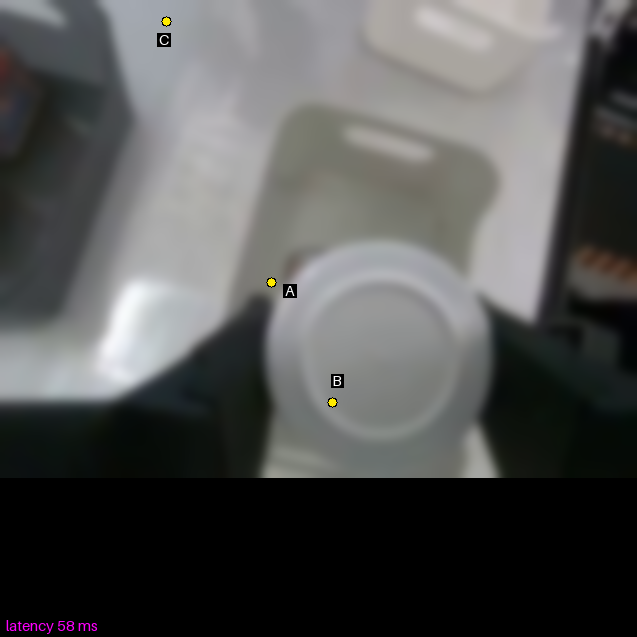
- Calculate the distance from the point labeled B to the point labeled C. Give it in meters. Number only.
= 0.305
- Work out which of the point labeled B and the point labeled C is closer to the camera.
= point labeled B
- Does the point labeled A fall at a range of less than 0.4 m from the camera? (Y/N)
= Y
